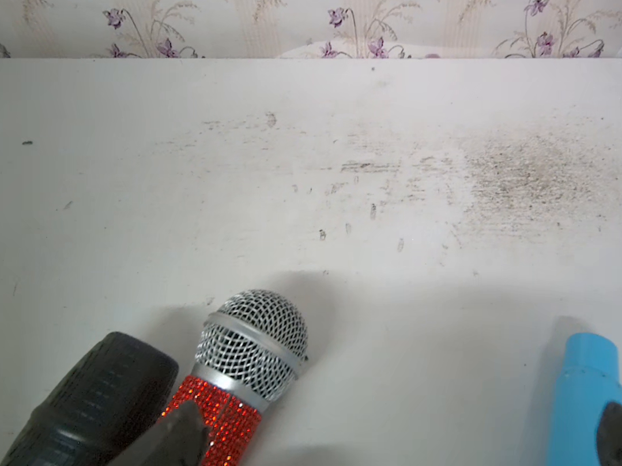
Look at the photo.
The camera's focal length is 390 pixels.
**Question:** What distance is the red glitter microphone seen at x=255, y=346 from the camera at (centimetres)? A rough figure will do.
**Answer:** about 18 centimetres

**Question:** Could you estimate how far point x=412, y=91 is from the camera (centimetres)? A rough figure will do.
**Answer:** about 35 centimetres

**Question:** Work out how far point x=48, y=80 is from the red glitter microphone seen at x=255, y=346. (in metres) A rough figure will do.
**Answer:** about 0.38 metres

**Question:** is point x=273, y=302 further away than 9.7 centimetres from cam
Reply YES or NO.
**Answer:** YES

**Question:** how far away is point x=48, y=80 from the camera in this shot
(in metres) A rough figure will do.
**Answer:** about 0.43 metres

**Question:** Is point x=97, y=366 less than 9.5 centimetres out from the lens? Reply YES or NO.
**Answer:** NO

